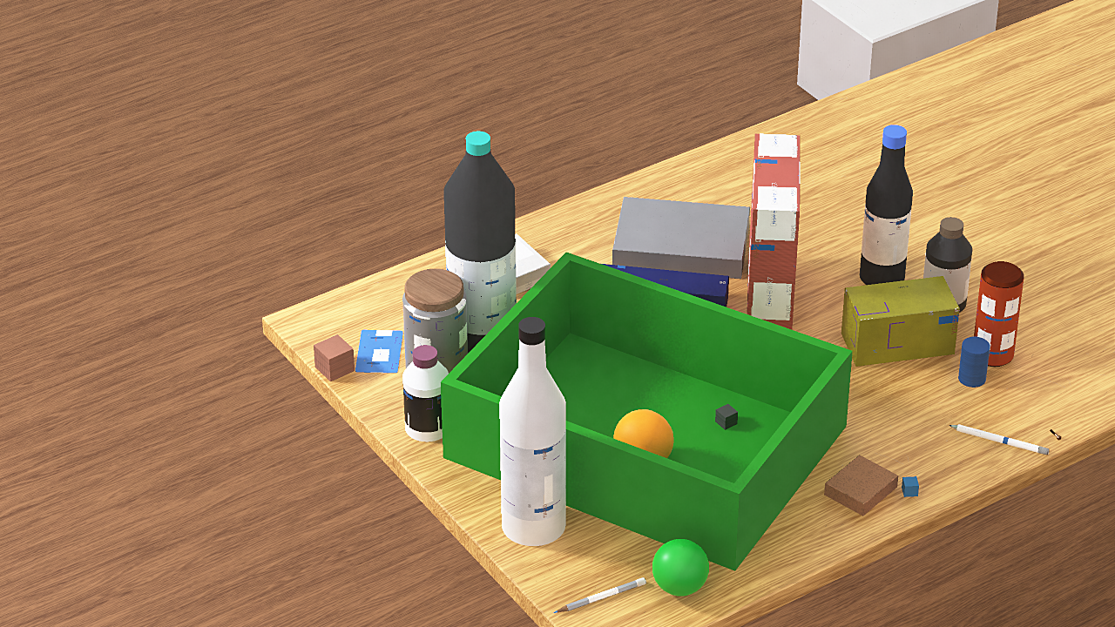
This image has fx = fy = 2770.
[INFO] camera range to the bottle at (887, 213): 3.6 metres
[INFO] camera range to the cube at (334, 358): 3.5 metres
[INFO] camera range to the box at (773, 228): 3.5 metres
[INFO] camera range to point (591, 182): 5.1 metres
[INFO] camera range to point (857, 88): 4.0 metres
